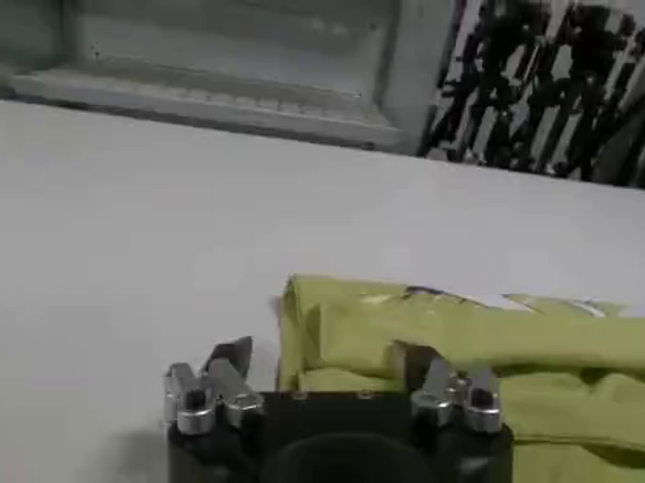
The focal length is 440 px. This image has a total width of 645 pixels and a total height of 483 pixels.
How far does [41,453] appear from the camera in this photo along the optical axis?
153 millimetres

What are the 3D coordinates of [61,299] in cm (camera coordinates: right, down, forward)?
(-14.3, 3.2, 22.9)

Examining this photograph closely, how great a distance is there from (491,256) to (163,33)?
1.194 m

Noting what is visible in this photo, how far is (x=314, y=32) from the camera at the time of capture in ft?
4.144

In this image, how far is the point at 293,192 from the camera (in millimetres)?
434

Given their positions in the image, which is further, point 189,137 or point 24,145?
point 189,137

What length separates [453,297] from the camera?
0.297m

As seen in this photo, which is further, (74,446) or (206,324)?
(206,324)

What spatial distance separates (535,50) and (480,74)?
178mm

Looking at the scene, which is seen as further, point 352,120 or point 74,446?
point 352,120

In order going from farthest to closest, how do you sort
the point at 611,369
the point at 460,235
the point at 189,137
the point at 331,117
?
the point at 331,117 → the point at 189,137 → the point at 460,235 → the point at 611,369

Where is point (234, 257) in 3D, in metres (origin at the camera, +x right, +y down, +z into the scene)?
(-0.062, 0.012, 0.302)

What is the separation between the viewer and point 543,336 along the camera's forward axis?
266 millimetres

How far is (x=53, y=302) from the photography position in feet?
0.743

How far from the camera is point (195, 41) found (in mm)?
1236

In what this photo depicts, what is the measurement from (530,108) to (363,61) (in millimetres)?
488

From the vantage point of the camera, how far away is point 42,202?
1.052 ft

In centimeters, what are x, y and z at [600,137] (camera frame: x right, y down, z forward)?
(88.6, -33.3, 142.6)

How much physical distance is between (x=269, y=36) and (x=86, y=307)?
1204mm

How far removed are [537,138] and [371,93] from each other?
0.503 metres

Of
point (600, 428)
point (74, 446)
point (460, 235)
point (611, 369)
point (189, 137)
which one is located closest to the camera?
point (74, 446)

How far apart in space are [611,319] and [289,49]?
1192 millimetres

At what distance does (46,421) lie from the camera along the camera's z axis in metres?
0.165
